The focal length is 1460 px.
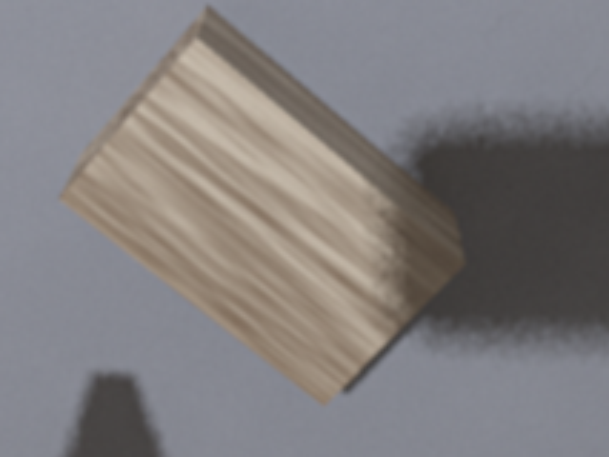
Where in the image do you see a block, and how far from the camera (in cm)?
(264,209), 22.1 cm

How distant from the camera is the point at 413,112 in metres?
0.239

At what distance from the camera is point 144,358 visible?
25.6 cm

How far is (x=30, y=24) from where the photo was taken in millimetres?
234

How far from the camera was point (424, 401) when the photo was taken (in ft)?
0.846

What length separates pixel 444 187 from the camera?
0.243 m

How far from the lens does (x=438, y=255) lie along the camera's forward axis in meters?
0.224
